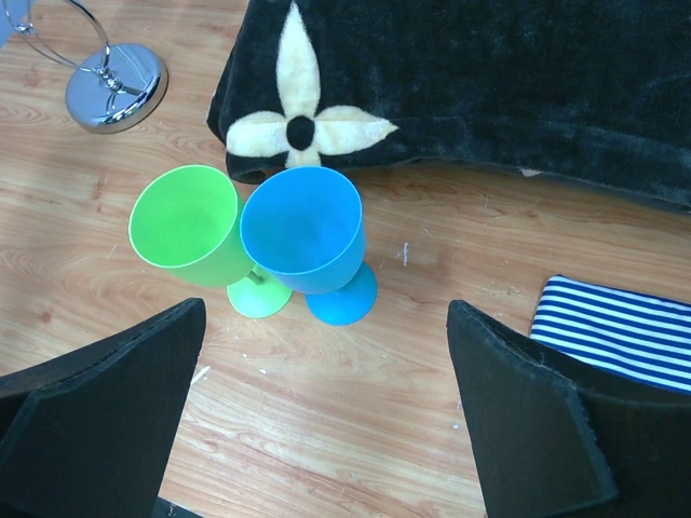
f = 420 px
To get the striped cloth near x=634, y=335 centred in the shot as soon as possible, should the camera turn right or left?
Right.
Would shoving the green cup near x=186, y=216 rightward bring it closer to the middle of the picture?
Yes.
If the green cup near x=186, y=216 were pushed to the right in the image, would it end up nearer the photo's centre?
Yes.
